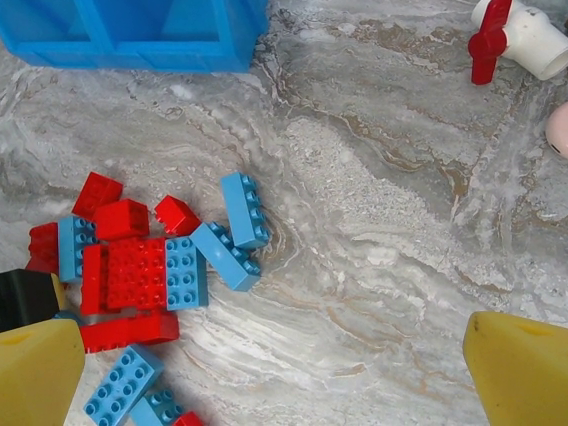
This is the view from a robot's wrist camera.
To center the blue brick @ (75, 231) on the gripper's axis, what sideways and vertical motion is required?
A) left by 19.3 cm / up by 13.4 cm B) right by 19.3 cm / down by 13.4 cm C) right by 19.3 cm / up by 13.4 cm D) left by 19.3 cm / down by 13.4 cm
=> D
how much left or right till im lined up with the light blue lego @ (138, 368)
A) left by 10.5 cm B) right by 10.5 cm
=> A
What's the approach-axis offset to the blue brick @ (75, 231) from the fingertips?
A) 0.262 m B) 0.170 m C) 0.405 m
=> A
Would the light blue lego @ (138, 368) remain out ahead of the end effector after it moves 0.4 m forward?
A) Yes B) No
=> B
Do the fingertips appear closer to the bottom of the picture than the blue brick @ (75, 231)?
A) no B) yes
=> B
